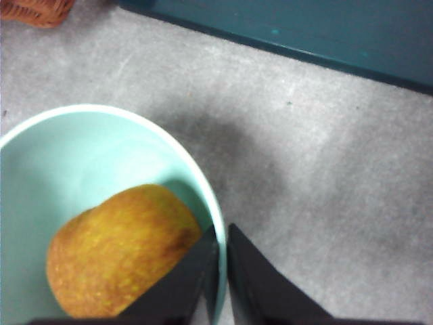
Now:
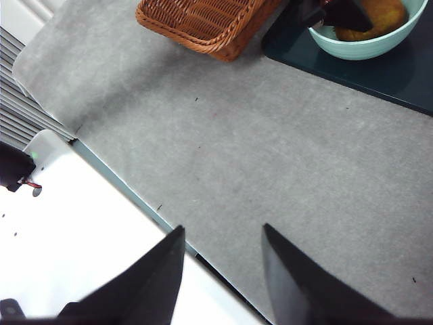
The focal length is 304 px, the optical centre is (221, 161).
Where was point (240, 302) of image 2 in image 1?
out of view
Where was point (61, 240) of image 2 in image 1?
out of view
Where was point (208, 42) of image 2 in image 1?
out of view
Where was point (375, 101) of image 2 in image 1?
[341, 82]
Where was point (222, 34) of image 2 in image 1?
out of view
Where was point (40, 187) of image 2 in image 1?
out of view
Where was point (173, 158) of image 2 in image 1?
out of view
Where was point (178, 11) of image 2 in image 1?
out of view
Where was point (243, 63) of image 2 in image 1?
[78, 28]
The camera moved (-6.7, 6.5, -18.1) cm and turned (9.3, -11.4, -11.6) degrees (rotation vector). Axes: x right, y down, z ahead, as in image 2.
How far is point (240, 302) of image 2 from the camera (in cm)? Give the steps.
Same point in image 1: out of view, so can't triangulate
Depth ≈ 30.3 cm
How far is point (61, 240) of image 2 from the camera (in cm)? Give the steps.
Same point in image 1: out of view, so can't triangulate
Depth ≈ 41.8 cm
